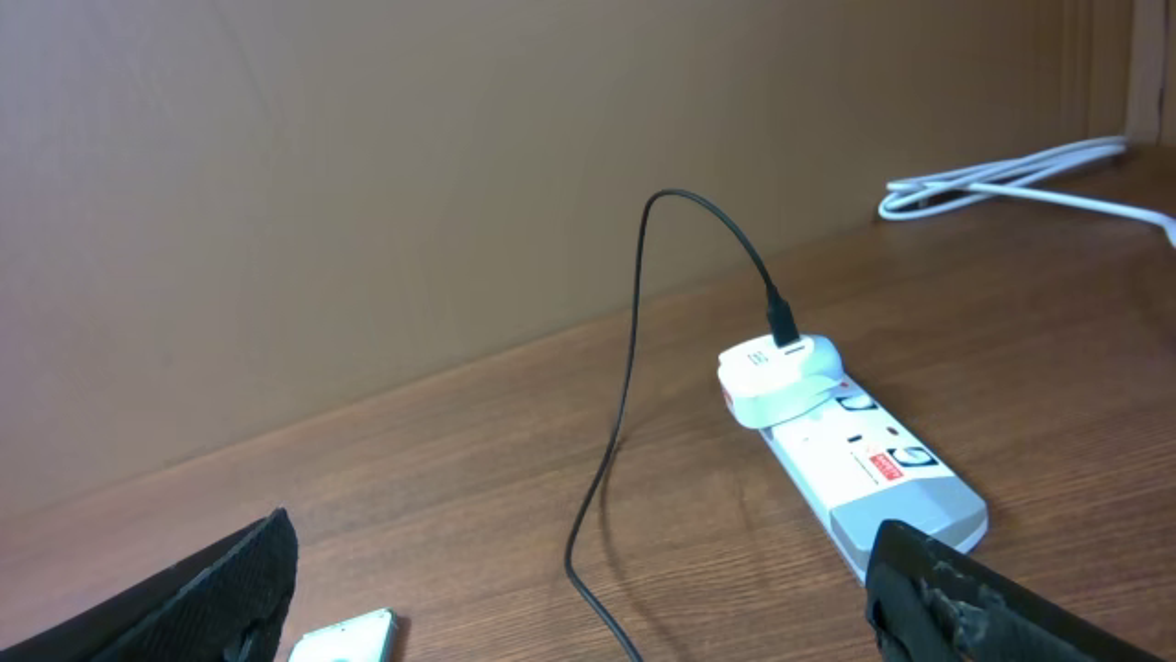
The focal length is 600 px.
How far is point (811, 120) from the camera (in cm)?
56.9
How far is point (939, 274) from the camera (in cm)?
47.5
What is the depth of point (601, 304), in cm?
63.6
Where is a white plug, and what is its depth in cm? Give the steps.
Location: (778, 379)
Edge pixels: (724, 396), (838, 355)
Span in pixels = √((838 − 724)² + (396 − 355)²) = 121 px
Physical span ≈ 6.9 cm
Depth = focal length × physical span ÷ span in pixels = 600 × 6.9 ÷ 121 = 34.2 cm
